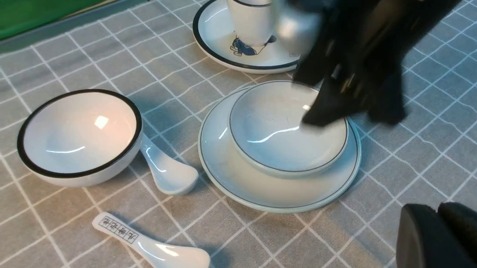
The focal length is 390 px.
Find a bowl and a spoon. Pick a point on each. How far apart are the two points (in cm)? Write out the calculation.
Bowl: at (80, 135), depth ≈ 41.2 cm
Spoon: at (180, 263), depth ≈ 34.6 cm
Gap in the image plane ≈ 16.5 cm
Depth gap = 41.2 - 34.6 = 6.6 cm
Total distance = √(gap in the image plane² + depth gap²) = √(16.5² + 6.6²) = 17.8 cm
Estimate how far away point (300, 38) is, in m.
0.203
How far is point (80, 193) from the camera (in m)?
0.395
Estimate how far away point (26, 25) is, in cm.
54.1
